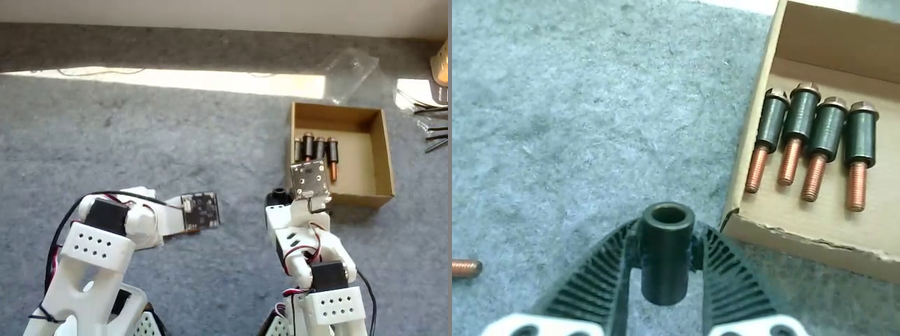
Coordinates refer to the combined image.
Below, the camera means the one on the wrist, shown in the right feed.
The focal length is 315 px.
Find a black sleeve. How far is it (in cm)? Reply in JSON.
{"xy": [665, 249], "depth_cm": 11.3}
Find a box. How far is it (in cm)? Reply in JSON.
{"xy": [803, 241], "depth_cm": 14.4}
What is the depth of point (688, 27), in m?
0.263
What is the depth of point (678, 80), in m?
0.240
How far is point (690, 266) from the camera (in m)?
0.123
